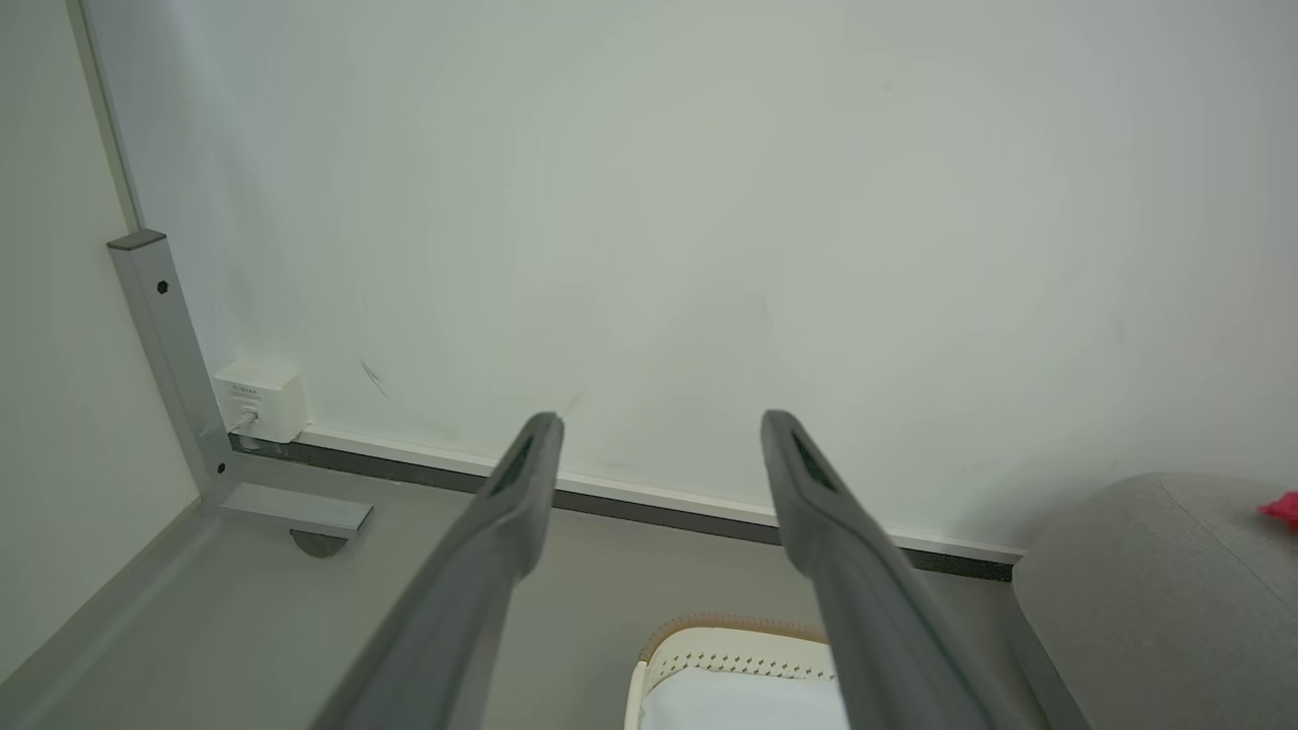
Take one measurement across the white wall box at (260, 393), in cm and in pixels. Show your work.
Physical size ≈ 10.3 cm
Edges: (256, 438), (264, 361)
Size in the image = √((264 - 256)² + (438 - 361)²) = 77 px
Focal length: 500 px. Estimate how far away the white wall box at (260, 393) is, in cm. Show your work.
Distance from the camera = focal length · physical size / size in the image = 500 · 10.3 / 77 = 66.9 cm
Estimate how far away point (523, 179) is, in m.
0.511
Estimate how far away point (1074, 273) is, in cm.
53.1
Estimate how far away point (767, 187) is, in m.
0.504
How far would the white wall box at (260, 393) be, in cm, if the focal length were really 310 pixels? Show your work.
Distance from the camera = focal length · physical size / size in the image = 310 · 10.3 / 77 = 41.5 cm
